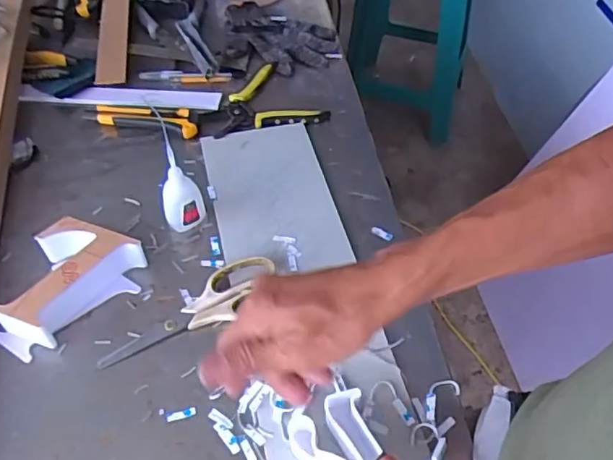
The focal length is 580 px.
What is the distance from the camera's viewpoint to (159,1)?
915 millimetres

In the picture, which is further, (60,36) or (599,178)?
(60,36)

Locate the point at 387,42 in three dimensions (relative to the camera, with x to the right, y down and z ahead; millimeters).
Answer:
(295, -685, 2085)

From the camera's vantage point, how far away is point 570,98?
2008 millimetres

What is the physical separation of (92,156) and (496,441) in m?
0.569

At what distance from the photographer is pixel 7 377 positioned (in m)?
0.555

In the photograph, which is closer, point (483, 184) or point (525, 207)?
point (525, 207)

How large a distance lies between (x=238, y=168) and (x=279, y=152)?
0.190 feet

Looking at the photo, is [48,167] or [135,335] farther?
[48,167]

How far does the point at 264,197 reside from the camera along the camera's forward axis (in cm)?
69.0

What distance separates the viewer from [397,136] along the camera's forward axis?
1796 mm

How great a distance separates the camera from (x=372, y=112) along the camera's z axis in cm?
178.7

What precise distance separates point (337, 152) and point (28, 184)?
37.7 centimetres

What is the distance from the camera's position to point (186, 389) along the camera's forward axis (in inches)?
21.51

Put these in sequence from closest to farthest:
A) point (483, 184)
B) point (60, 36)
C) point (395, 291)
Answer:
point (395, 291)
point (60, 36)
point (483, 184)

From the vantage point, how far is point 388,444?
1.650 ft

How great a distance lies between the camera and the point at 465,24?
1872 mm

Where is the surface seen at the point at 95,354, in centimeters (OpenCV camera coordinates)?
(-20.2, 12.0, 56.9)

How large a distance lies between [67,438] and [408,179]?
137.6cm

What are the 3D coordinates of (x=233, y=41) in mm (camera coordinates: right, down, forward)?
(-108, -282, 870)

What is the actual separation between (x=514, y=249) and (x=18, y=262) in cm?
52.1

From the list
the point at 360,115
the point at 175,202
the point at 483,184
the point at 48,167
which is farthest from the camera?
the point at 483,184

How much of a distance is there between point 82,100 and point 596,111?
3.554 ft
